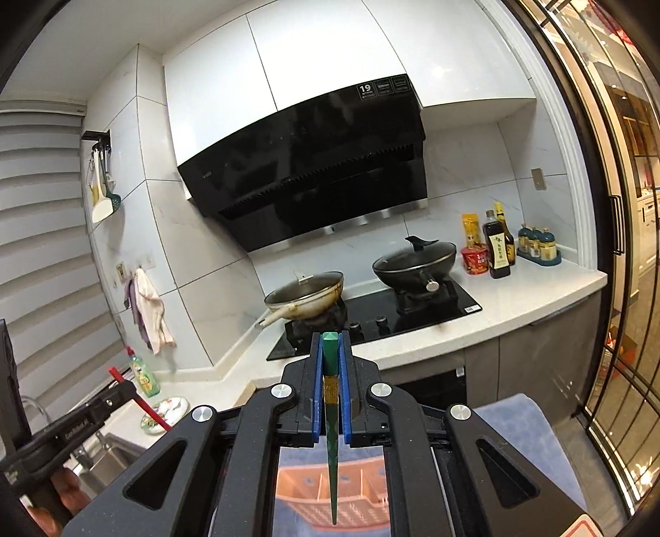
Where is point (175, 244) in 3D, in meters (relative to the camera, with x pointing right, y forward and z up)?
(-0.548, 0.774, 0.117)

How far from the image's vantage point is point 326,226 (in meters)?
1.135

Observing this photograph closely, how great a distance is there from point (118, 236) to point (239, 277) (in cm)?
60.3

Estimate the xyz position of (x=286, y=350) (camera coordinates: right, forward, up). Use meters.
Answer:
(-0.162, 0.891, -0.265)

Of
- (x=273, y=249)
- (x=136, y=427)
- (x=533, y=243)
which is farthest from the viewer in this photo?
(x=273, y=249)

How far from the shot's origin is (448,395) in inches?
27.84

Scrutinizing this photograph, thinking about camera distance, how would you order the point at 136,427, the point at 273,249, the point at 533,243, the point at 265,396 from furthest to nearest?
the point at 273,249, the point at 533,243, the point at 136,427, the point at 265,396

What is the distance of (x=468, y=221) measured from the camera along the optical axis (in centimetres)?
105.7

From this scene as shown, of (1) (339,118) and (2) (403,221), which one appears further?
(2) (403,221)

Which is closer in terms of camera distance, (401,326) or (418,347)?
(418,347)

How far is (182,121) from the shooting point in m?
0.761

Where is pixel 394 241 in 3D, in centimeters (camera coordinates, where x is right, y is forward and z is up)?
(29.7, 118.0, 17.3)

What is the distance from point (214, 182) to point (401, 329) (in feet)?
2.791

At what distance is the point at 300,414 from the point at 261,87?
0.981m

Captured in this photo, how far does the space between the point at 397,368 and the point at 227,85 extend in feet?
3.777

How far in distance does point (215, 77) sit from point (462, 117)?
1020mm

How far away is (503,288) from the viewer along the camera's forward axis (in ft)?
2.567

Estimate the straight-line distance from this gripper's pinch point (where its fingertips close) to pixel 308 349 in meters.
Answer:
0.765

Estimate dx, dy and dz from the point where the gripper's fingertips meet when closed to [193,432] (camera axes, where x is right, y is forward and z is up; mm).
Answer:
(-37, -79, -4)

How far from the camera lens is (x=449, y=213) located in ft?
3.633

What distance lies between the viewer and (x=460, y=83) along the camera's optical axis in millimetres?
598

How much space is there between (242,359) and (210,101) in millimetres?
1027

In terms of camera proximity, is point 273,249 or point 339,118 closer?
point 339,118

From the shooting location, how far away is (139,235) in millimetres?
713

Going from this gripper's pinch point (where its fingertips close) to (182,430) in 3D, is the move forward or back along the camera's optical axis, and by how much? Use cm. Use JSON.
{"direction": "back", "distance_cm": 7.9}

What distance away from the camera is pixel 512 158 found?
943 mm

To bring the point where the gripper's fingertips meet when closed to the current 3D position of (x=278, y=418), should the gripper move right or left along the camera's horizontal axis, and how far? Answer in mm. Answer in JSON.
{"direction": "left", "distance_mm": 17}
